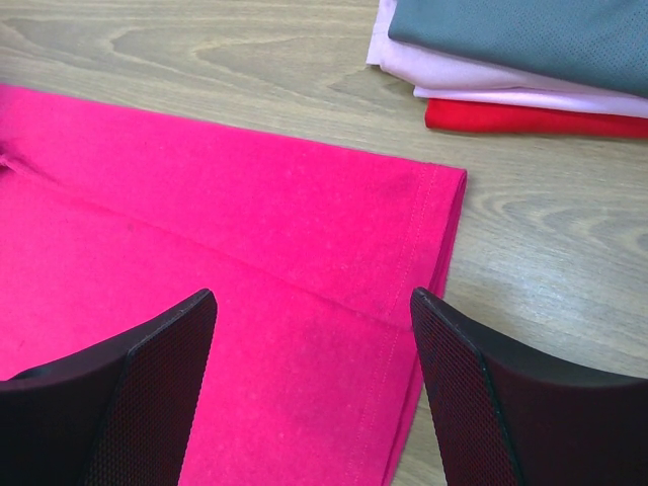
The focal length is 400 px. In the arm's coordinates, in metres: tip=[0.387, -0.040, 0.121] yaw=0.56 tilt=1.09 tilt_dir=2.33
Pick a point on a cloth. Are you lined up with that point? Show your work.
Cloth: at (134, 210)
Going straight down, the gripper lands at: (377, 304)
Error right in the picture ≈ -0.205 m
Error up in the picture ≈ 0.082 m
Picture right, in the arm's axes = (cos(yaw), sin(yaw)) = (cos(0.56), sin(0.56)) = (0.847, 0.531)
Picture up, in the arm's axes = (-sin(yaw), cos(yaw)) = (-0.531, 0.847)
Move = error right × picture right + error up × picture up = -0.205 × (0.847, 0.531) + 0.082 × (-0.531, 0.847) = (-0.217, -0.039) m
Goal = tip + move = (0.387, -0.040) + (-0.217, -0.039) = (0.170, -0.079) m
Length of the move = √((-0.217)² + (-0.039)²) = 0.220 m
Lined up (within 0.02 m)? 0.220 ≥ 0.02, so no
